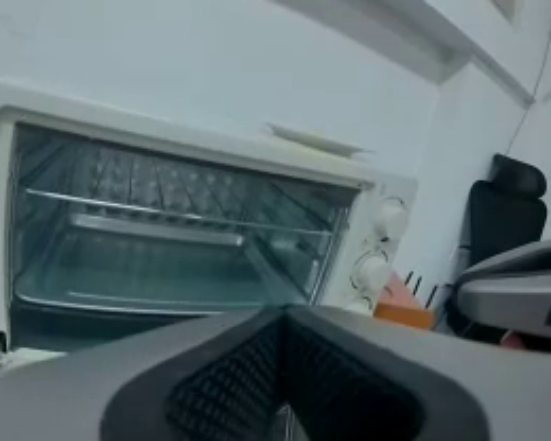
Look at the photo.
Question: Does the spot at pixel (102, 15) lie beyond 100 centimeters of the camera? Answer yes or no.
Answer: No

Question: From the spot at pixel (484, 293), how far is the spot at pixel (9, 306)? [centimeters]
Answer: About 35.6 centimeters

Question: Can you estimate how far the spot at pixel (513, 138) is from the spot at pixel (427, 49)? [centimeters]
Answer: About 84.9 centimeters

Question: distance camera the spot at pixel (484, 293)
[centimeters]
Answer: About 16.8 centimeters

